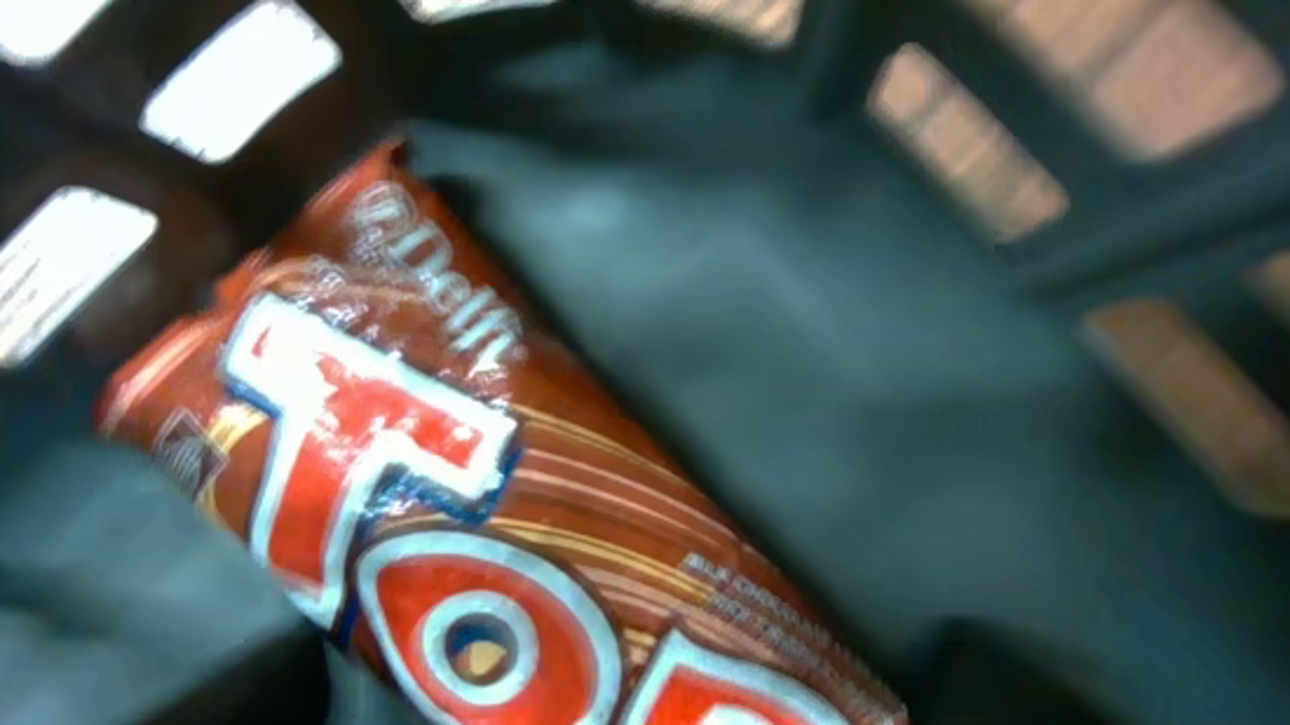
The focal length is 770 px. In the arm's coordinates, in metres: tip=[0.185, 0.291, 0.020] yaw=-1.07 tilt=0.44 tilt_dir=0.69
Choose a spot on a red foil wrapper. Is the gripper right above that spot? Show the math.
Red foil wrapper: pixel (470, 517)
Going straight down, the gripper lands at: (617, 660)
Error right in the picture ≈ -0.015 m
Error up in the picture ≈ 0.020 m
Picture right, in the arm's axes = (cos(yaw), sin(yaw)) = (cos(-1.07), sin(-1.07)) = (0.480, -0.877)
Picture up, in the arm's axes = (-sin(yaw), cos(yaw)) = (0.877, 0.480)
Move = error right × picture right + error up × picture up = -0.015 × (0.480, -0.877) + 0.020 × (0.877, 0.480) = (0.010, 0.023) m
Target = tip + move = (0.185, 0.291) + (0.010, 0.023) = (0.195, 0.314) m
Distance to move = √(0.010² + 0.023²) = 0.025 m
Lined up (within 0.02 m)? 0.025 ≥ 0.02, so no
